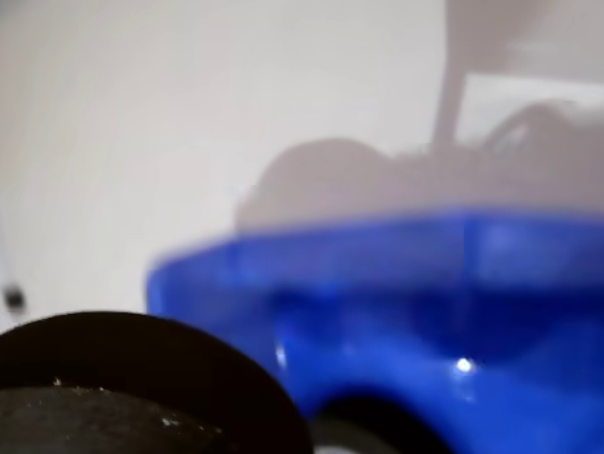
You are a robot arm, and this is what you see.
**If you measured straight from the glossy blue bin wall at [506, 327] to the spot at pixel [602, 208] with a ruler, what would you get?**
5.4 centimeters

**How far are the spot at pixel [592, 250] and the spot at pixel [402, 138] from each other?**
8.0 centimeters

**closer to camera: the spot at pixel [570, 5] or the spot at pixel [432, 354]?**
The spot at pixel [570, 5]

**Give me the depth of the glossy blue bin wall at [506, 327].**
13.4 centimeters

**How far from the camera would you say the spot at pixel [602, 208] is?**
11.5 centimeters

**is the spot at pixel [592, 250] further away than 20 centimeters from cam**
No

